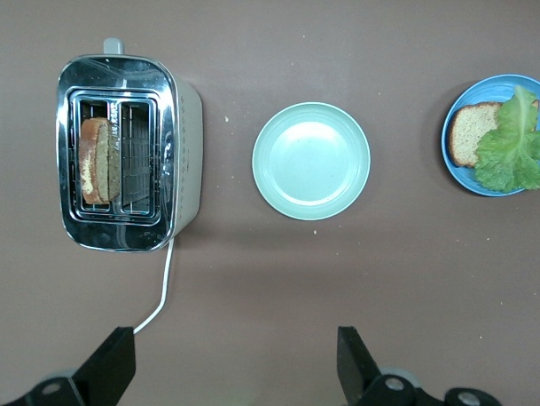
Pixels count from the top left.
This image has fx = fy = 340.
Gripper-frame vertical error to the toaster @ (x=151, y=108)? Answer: Up: 15.5 cm
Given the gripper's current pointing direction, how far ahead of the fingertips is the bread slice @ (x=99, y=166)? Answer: 24.2 cm
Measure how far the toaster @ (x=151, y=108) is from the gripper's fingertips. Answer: 33.2 cm
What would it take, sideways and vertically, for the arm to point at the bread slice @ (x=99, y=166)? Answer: Left: 17.6 cm, up: 8.5 cm
